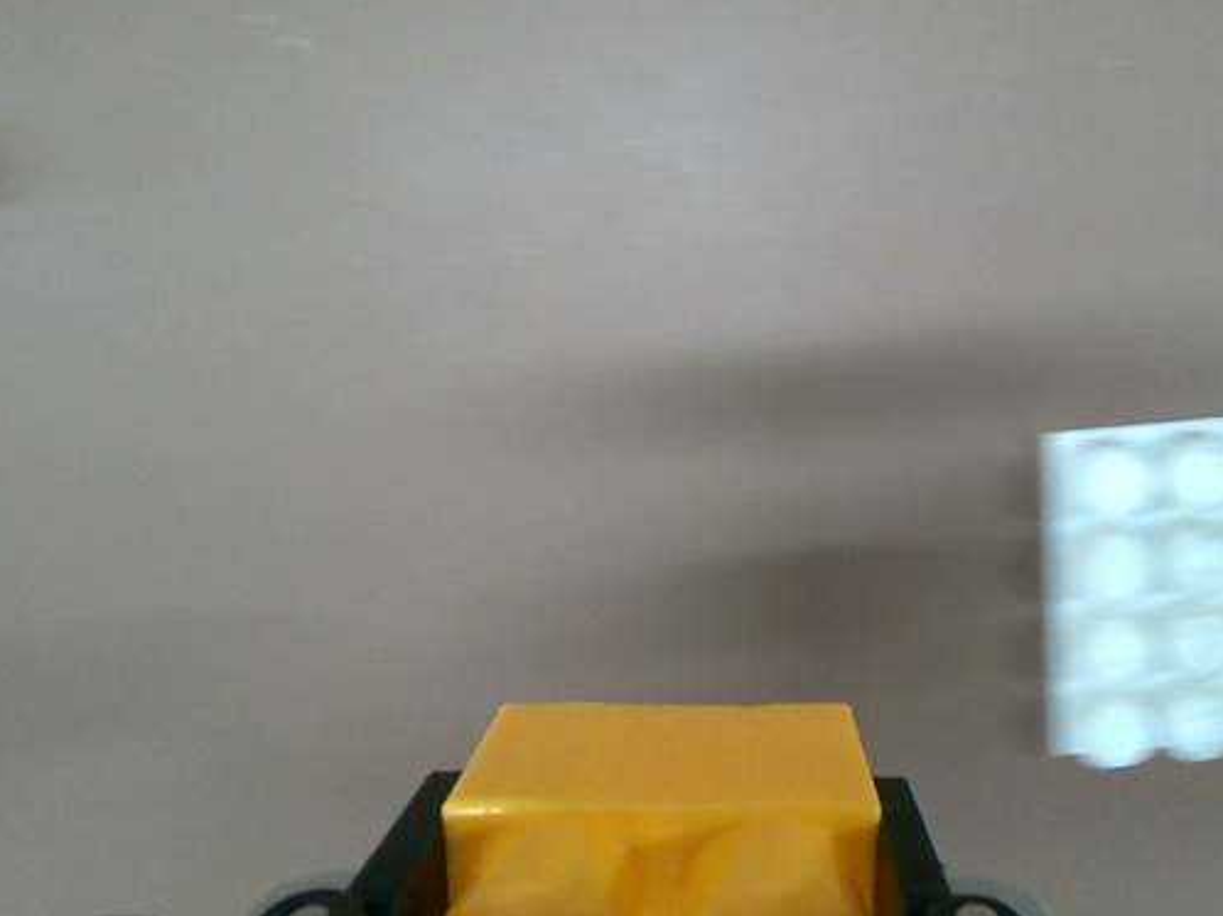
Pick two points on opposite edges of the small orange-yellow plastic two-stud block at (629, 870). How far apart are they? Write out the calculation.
Real span ≈ 6.1 cm
Opposite edges: (448, 870), (873, 870)
Span in pixels = 873 − 448 = 425 px
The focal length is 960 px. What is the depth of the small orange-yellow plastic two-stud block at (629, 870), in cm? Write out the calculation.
Distance = focal length × real span / span in pixels = 960 × 6.1 / 425 = 13.8 cm
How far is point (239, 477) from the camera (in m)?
0.350
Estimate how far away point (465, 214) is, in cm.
32.8
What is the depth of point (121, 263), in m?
0.334
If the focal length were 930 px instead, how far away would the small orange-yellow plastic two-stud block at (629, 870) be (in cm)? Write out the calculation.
Distance = focal length × real span / span in pixels = 930 × 6.1 / 425 = 13.3 cm
